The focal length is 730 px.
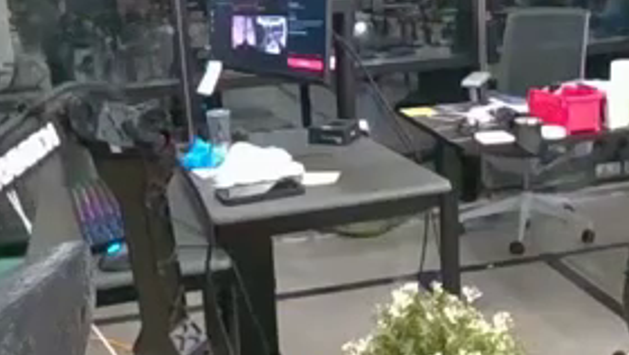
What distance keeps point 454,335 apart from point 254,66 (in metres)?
0.915

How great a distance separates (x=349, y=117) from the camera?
1.765 meters

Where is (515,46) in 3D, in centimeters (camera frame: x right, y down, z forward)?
(98.4, -64.8, 356.2)

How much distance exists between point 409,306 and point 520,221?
3041mm

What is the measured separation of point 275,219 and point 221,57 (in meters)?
0.523

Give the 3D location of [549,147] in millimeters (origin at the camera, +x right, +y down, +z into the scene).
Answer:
(798, -105, 2489)

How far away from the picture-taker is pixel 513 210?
3782 mm

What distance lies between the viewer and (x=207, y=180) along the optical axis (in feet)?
4.688

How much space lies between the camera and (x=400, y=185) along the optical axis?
1.349m

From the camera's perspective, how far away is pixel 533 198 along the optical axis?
150.42 inches

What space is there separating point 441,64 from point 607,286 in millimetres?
1353

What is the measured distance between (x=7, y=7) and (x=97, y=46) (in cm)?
44.9

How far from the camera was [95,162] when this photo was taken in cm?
68.8

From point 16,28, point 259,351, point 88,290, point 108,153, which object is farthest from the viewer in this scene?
point 16,28

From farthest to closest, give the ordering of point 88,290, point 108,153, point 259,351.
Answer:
1. point 259,351
2. point 108,153
3. point 88,290

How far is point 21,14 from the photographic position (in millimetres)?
3412

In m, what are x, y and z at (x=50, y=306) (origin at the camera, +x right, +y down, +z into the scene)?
(-0.033, 0.016, 0.091)

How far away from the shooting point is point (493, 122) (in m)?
2.710

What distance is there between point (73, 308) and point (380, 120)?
11.569 ft

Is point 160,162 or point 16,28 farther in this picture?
point 16,28

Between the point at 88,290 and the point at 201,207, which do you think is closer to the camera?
the point at 88,290

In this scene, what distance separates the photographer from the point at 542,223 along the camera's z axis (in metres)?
3.869

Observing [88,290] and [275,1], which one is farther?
[275,1]
